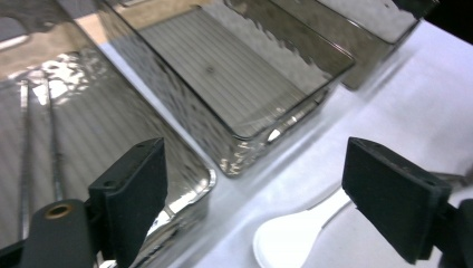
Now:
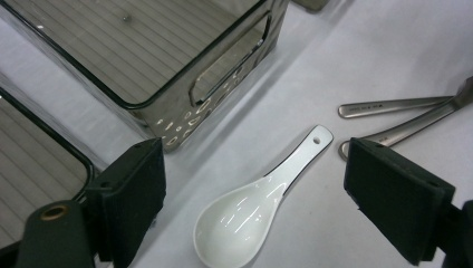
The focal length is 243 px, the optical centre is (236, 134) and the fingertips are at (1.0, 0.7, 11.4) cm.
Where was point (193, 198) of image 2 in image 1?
[249, 217]
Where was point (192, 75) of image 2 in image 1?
[278, 123]
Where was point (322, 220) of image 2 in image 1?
[350, 255]
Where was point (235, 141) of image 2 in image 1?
[285, 178]
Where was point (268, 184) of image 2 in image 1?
[309, 217]
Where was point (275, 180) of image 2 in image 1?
[315, 214]
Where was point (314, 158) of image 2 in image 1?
[346, 204]
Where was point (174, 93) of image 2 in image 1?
[265, 133]
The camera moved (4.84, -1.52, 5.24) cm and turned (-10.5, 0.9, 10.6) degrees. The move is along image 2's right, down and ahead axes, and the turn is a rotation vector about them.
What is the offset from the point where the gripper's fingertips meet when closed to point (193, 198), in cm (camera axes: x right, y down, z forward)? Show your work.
Match in image 1: (249, 217)
Lens distortion: small
Without the rotation = (249, 217) rotated by (10.5, -0.9, -10.6) degrees = (255, 167)
Shift in x = 255 − 193 = 62 px
Pixels from centre = 255 − 236 = 19 px
Depth = (focal length × move right − pixels from centre × move ahead) ÷ shift = (243 × 4.84 − 19 × 5.24) ÷ 62 = (1176.12 − 99.56) ÷ 62 = 1076.56 ÷ 62 = 17.4 cm
Right of the camera = (x − centre x) × depth ÷ focal length = (193 − 236) × 17.4 ÷ 243 = -3.1 cm
Down from the camera = (y − centre y) × depth ÷ focal length = (198 − 134) × 17.4 ÷ 243 = 4.6 cm
From the fingertips = (right, down, depth) − fingertips = (-3.1, 4.6, 17.4) − (1.0, 0.7, 11.4) = (-4.1, 3.9, 6.0) cm
Is that point where the fingertips would close? no
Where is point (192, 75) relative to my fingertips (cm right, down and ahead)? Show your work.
Match in image 1: (278, 123)
Lens distortion: small
Without the rotation = (278, 123) rotated by (10.5, -0.9, -10.6) degrees = (268, 70)
Shift in x = 268 − 192 = 76 px
Pixels from centre = 268 − 236 = 32 px
Depth = (focal length × move right − pixels from centre × move ahead) ÷ shift = (243 × 4.84 − 32 × 5.24) ÷ 76 = (1176.12 − 167.68) ÷ 76 = 1008.44 ÷ 76 = 13.3 cm
Right of the camera = (x − centre x) × depth ÷ focal length = (192 − 236) × 13.3 ÷ 243 = -2.4 cm
Down from the camera = (y − centre y) × depth ÷ focal length = (75 − 134) × 13.3 ÷ 243 = -3.2 cm
From the fingertips = (right, down, depth) − fingertips = (-2.4, -3.2, 13.3) − (1.0, 0.7, 11.4) = (-3.4, -3.9, 1.9) cm
Is that point where the fingertips would close? no
